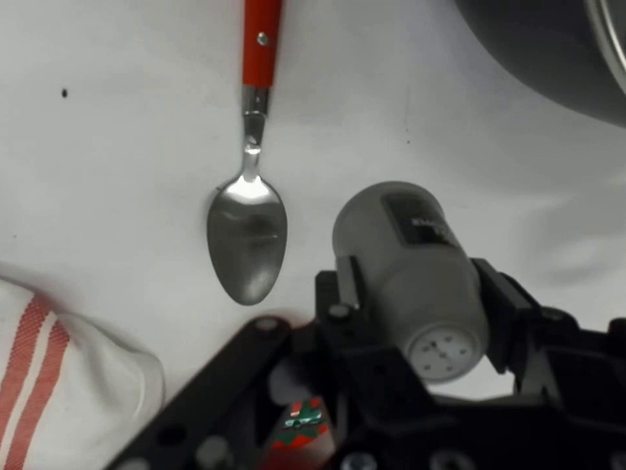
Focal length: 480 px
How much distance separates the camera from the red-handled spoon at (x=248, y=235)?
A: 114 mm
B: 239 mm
B
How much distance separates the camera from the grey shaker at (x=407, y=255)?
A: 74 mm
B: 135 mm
B
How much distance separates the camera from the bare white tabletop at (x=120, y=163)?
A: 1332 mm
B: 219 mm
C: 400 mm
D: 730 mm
B
